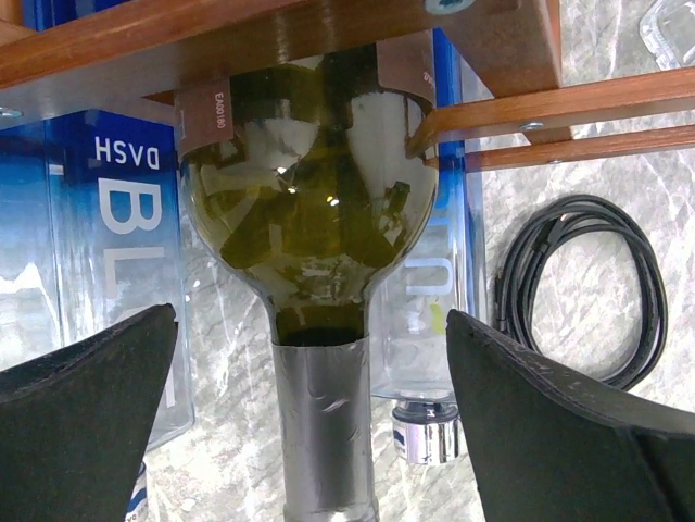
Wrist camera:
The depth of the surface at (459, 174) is 25.5 centimetres.
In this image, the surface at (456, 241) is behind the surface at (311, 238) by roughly 13.8 centimetres.
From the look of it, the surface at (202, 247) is 27.1 centimetres from the camera.
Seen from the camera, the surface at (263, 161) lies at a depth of 11.3 centimetres.
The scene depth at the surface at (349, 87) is 11.5 centimetres.
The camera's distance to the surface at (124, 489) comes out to 11.2 centimetres.
